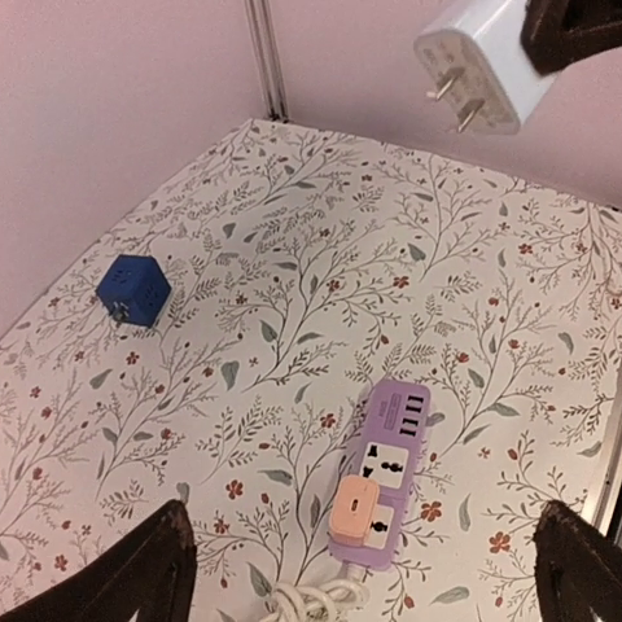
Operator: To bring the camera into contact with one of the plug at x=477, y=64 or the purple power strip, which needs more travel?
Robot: the purple power strip
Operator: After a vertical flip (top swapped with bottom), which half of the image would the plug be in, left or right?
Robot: right
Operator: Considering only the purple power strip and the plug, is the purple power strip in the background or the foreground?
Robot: the background
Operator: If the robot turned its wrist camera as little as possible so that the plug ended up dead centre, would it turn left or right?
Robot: right
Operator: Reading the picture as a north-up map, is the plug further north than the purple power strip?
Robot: yes
